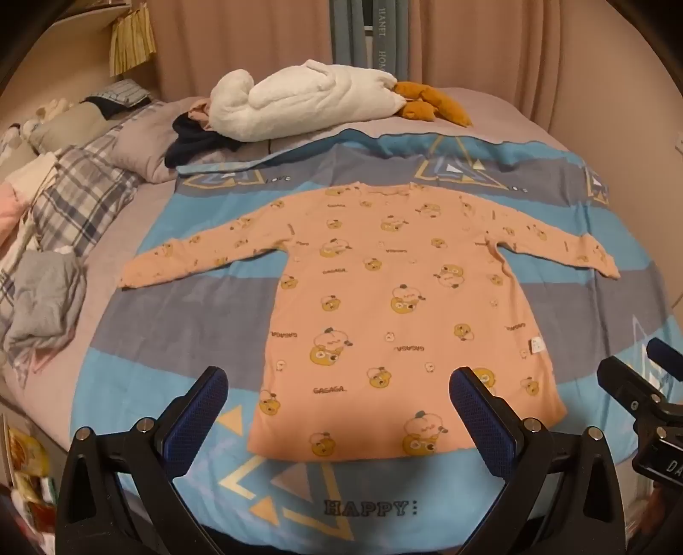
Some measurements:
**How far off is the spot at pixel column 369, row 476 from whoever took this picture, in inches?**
That's 7.9 in.

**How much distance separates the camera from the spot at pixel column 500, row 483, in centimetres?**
About 17.4 cm.

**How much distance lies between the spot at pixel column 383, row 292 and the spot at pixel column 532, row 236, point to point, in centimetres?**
They're about 32.8 cm apart.

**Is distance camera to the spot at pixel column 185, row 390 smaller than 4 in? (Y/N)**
N

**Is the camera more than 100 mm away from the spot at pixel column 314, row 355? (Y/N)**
Y

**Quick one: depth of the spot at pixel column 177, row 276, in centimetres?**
About 37.2 cm from the camera.

